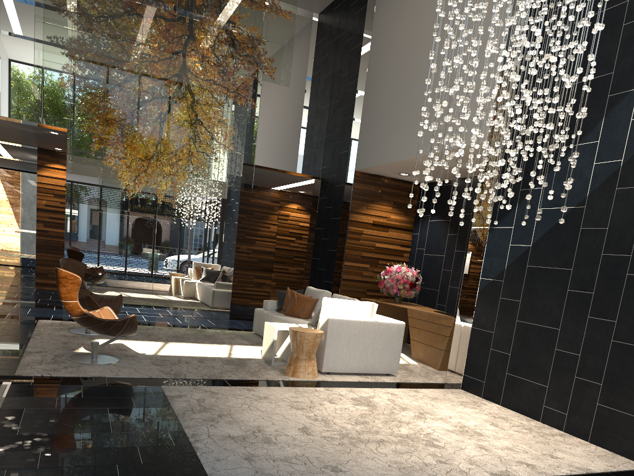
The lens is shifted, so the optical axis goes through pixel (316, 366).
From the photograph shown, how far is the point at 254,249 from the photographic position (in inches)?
505

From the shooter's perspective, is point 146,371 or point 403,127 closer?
point 146,371

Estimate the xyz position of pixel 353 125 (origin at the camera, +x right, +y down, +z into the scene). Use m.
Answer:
(0.62, -4.02, 8.92)

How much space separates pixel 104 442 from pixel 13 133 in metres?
8.43

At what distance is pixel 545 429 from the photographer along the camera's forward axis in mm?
4962

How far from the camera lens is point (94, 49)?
7.40 meters

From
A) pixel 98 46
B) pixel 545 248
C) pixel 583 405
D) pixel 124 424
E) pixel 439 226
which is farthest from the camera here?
pixel 439 226

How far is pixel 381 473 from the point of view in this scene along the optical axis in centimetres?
342

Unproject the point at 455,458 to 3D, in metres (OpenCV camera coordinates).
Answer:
(1.00, 0.67, 3.87)

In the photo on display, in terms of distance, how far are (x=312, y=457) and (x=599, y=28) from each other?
12.3 ft

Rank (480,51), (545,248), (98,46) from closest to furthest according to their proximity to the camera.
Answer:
1. (545,248)
2. (480,51)
3. (98,46)

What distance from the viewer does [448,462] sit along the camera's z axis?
3.76 m

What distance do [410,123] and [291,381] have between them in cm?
421

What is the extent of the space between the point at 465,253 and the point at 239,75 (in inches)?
174

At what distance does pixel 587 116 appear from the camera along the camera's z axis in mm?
4806

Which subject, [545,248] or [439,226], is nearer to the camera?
[545,248]

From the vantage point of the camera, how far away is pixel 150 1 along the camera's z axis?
7.53 meters

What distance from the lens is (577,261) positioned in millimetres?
4858

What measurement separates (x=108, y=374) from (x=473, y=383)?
12.8ft

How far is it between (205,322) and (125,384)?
4.56 metres

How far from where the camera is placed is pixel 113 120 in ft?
25.2

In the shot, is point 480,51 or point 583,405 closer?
point 583,405

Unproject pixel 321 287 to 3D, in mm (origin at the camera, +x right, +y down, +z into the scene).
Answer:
(86, -1457, 9916)
